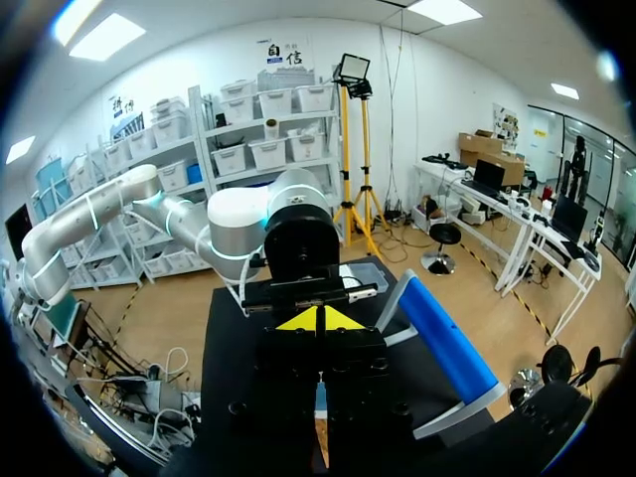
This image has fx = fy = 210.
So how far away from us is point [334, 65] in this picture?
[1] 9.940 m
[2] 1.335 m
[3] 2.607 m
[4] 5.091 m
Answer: [2] 1.335 m
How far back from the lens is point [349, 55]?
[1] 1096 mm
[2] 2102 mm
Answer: [1] 1096 mm
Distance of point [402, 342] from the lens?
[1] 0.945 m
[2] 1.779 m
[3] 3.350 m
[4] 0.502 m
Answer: [4] 0.502 m
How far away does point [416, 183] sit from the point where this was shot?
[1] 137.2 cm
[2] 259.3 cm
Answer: [2] 259.3 cm
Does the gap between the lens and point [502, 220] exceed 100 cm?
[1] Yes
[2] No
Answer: [1] Yes
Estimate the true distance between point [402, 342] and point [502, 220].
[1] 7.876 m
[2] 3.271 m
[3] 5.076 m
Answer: [2] 3.271 m
